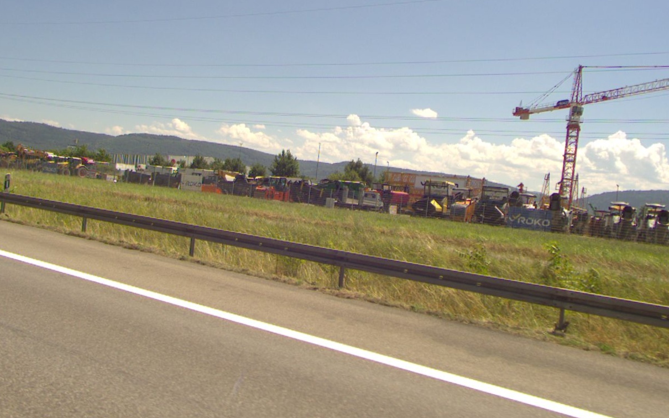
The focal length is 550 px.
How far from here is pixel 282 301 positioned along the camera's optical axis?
28.2 feet

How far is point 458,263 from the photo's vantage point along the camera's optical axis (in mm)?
13544

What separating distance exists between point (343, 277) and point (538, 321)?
4435 mm

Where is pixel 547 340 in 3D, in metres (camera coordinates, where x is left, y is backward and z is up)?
(-3.16, -8.31, -1.89)

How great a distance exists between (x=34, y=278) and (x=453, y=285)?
6.65 m

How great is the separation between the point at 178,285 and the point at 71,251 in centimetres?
371

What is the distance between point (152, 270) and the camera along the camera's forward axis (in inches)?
390

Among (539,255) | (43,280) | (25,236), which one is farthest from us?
(539,255)

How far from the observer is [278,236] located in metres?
13.2

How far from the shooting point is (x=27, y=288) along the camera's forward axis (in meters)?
6.89

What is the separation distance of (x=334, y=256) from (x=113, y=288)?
169 inches

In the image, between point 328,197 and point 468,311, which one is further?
point 328,197

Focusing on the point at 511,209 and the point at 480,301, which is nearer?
the point at 480,301

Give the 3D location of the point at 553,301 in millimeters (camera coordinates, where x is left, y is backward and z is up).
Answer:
(-3456, -8794, -1406)

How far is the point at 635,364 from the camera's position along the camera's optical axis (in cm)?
748

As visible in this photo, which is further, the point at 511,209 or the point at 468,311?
the point at 511,209

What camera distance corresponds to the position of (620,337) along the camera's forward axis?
1054cm

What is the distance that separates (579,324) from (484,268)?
2034mm

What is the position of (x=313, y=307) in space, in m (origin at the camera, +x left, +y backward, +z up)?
(0.33, -8.45, -1.46)

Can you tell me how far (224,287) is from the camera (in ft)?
30.3

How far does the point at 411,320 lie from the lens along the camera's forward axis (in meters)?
8.48

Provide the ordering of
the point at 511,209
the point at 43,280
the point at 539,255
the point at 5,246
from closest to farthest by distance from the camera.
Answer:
1. the point at 43,280
2. the point at 5,246
3. the point at 539,255
4. the point at 511,209

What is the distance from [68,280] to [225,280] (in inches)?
110
